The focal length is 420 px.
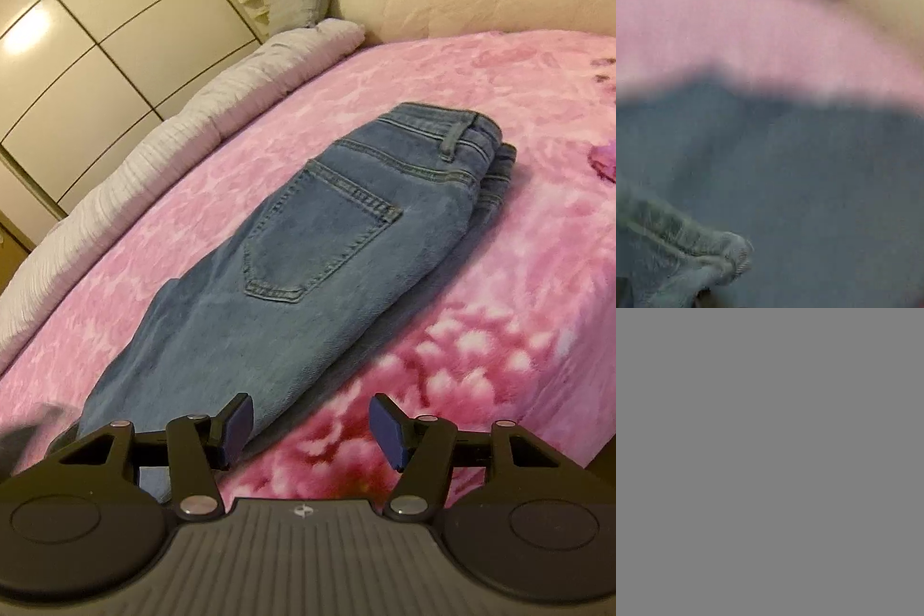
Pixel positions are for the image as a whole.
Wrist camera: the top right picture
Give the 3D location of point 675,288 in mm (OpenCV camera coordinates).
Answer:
(-35, 51, 151)

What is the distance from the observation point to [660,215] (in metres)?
0.168

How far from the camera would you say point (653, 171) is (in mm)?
266

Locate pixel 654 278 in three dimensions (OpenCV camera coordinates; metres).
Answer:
(-0.044, 0.048, 0.154)

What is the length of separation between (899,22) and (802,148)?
90.0cm

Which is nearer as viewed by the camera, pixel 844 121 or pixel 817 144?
pixel 817 144

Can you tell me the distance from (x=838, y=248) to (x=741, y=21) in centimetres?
56.0

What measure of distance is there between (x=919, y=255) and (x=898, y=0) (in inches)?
38.69

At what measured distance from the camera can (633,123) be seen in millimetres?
296

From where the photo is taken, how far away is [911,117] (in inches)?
19.10

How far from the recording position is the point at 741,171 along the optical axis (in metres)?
0.304

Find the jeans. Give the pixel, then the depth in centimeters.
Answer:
[703,258], 16.3 centimeters

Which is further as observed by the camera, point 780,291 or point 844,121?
point 844,121

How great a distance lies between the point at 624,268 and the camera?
0.157 metres

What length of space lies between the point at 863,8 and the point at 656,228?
45.70 inches

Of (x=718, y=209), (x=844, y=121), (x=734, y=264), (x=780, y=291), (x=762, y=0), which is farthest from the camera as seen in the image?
(x=762, y=0)

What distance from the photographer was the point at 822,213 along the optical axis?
12.09 inches

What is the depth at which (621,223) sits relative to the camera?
168 mm
